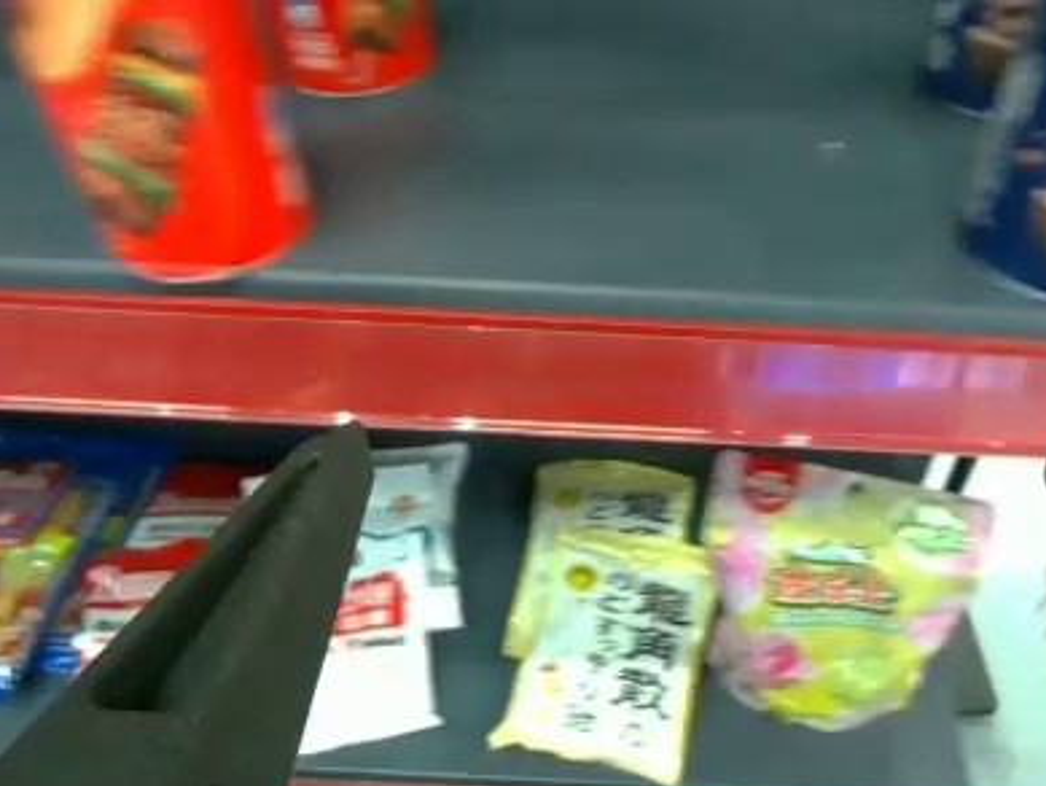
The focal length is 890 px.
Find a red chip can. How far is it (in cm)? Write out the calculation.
Pixel: (356, 41)
Endpoints: (283, 48), (434, 48)
Span in pixels = 434 - 283 = 151 px
Real span ~ 6.3 cm
Depth = focal length * real span / span in pixels = 890 * 6.3 / 151 = 37.1 cm
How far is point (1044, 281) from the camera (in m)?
0.30
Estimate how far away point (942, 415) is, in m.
0.31
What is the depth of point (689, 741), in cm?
63.7
